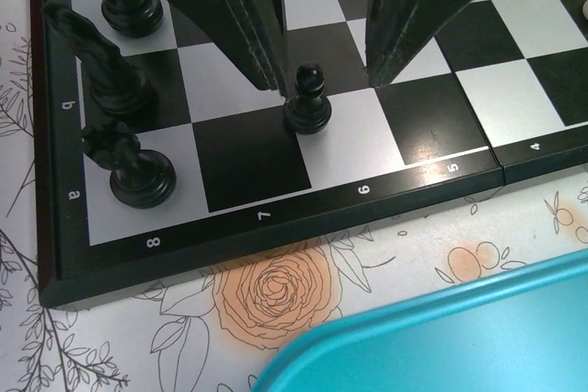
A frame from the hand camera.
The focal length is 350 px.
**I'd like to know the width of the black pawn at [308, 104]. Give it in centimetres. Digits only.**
1.2

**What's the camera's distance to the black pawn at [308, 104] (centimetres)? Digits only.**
11.0

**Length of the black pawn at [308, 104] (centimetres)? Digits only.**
2.2

